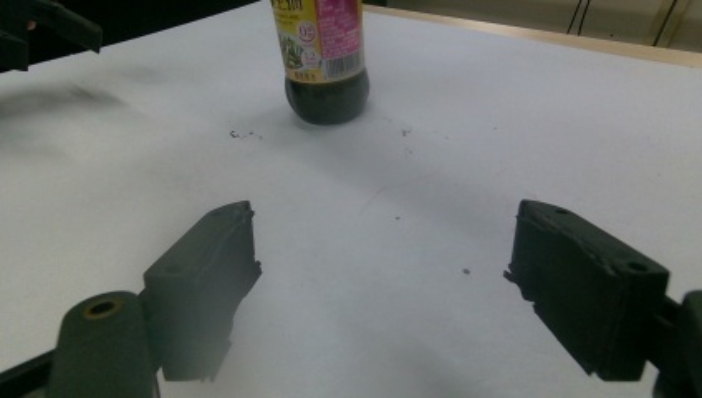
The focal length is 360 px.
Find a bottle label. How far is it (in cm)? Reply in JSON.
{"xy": [320, 29], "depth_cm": 23.0}
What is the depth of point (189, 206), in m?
0.22
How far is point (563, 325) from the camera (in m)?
0.08
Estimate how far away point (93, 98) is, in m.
0.36
